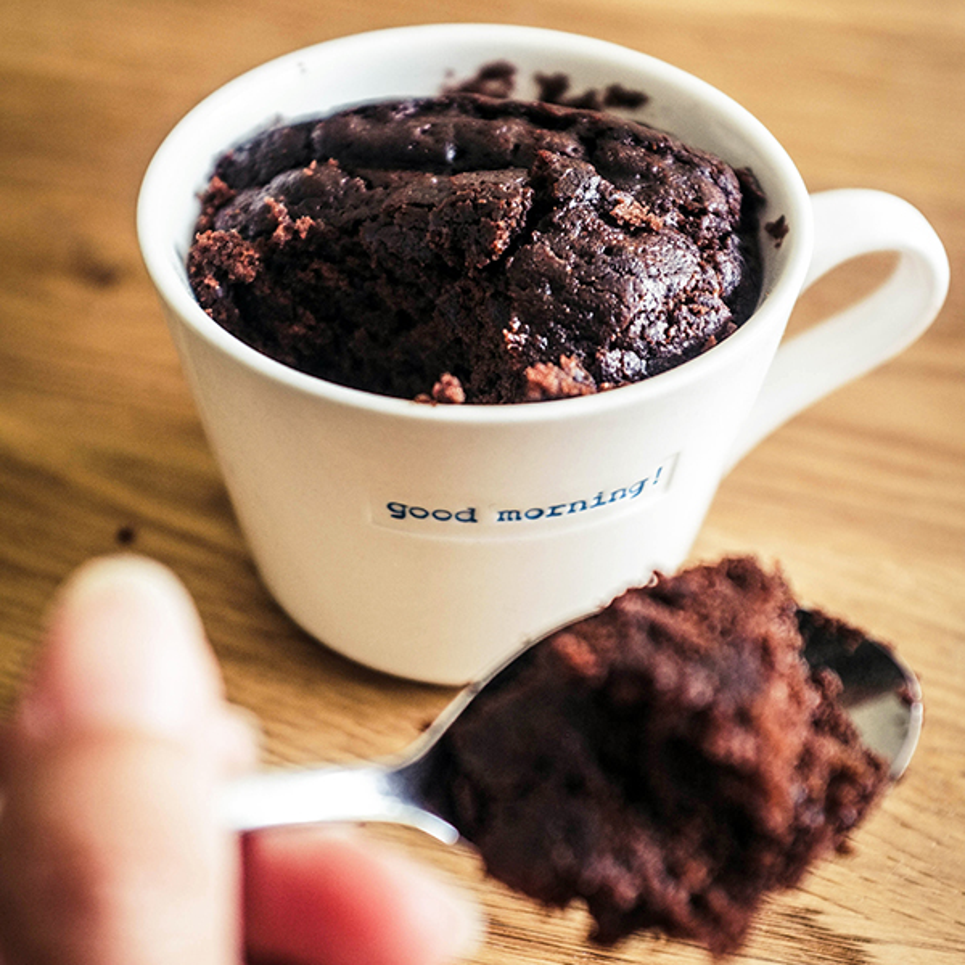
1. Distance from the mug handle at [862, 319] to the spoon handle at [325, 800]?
109 mm.
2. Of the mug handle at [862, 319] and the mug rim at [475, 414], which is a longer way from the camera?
The mug handle.
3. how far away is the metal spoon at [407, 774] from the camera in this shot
196 mm.
